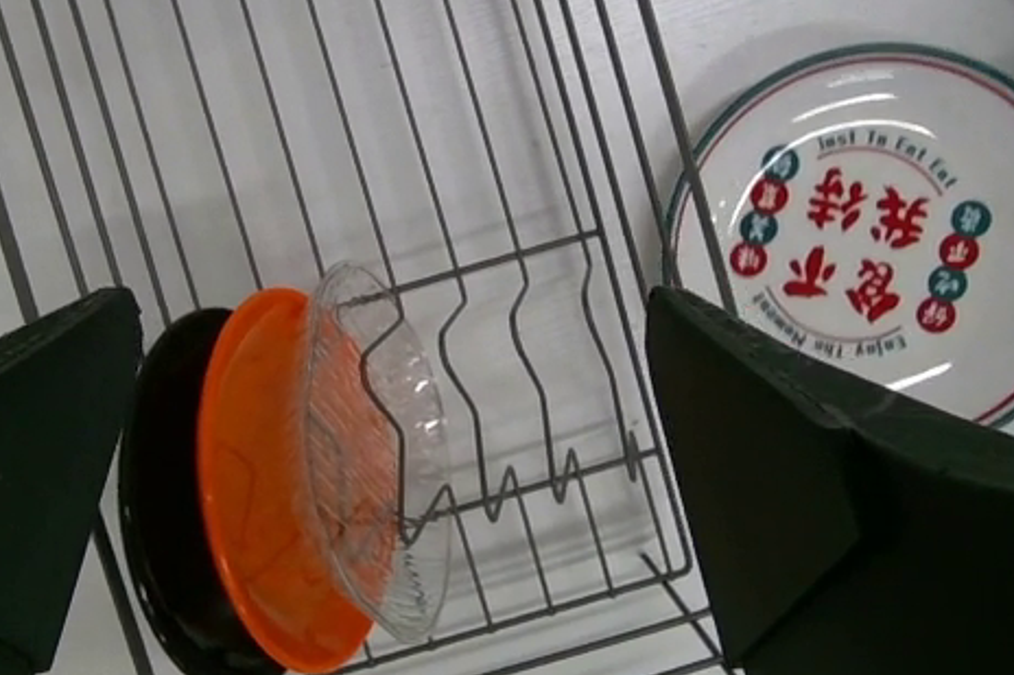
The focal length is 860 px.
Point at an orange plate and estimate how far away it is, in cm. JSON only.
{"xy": [293, 610], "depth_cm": 30.9}
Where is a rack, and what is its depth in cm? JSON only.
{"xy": [293, 38], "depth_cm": 41.7}
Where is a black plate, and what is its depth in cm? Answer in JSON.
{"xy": [186, 606], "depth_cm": 29.1}
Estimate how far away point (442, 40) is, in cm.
41.8
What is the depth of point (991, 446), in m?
0.081
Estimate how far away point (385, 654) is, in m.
0.426
